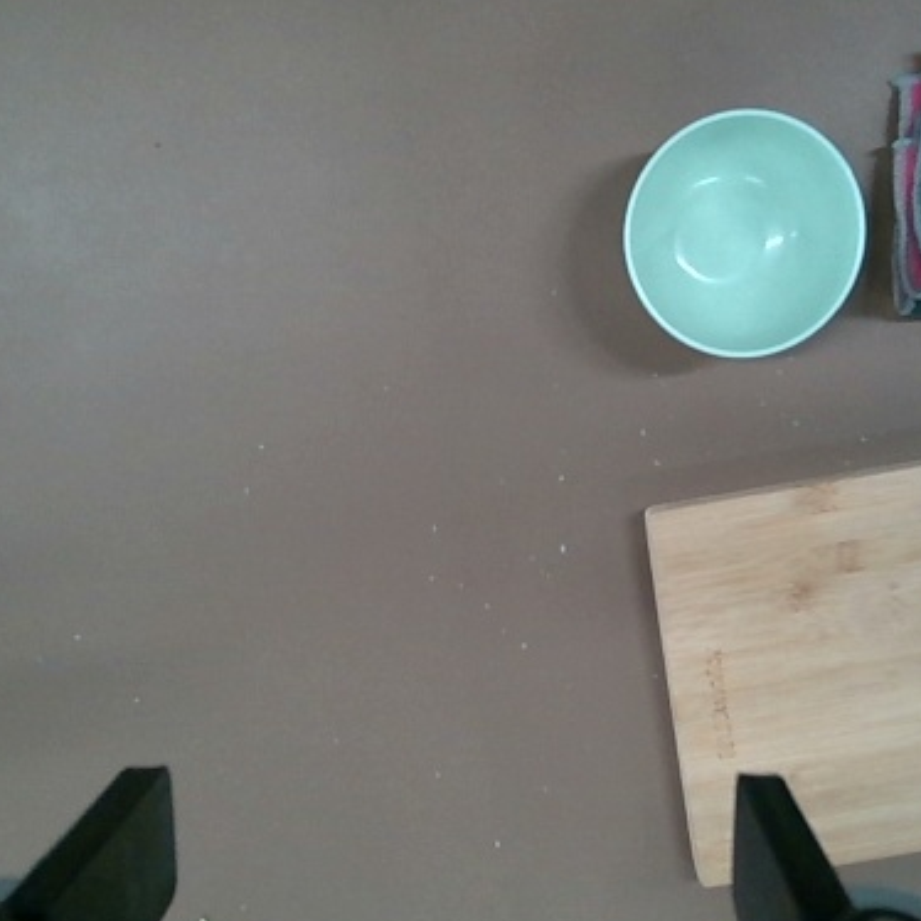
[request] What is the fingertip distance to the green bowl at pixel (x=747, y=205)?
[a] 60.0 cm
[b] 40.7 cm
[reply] b
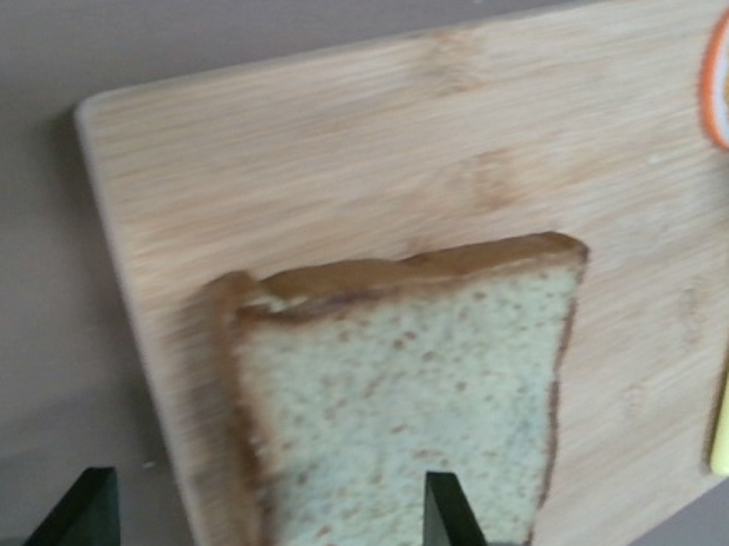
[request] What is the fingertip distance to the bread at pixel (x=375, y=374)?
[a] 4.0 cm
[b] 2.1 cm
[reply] a
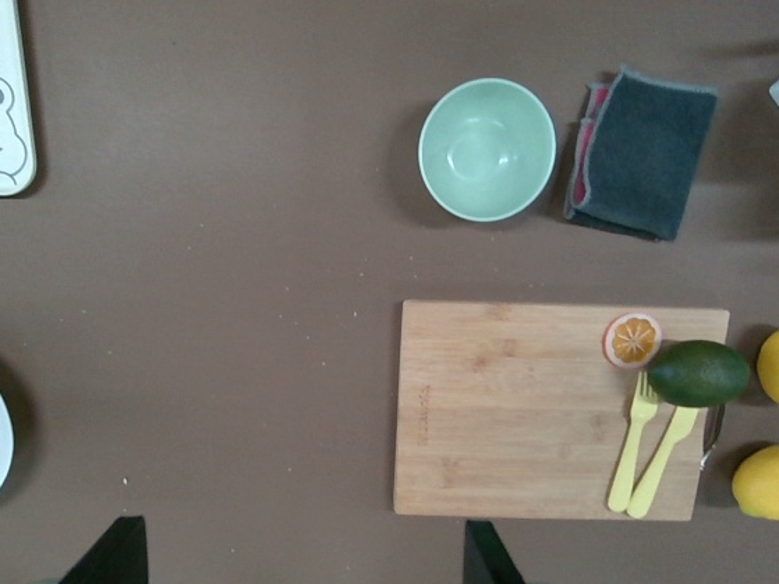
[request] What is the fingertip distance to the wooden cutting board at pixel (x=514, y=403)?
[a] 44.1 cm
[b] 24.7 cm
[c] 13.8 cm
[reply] a
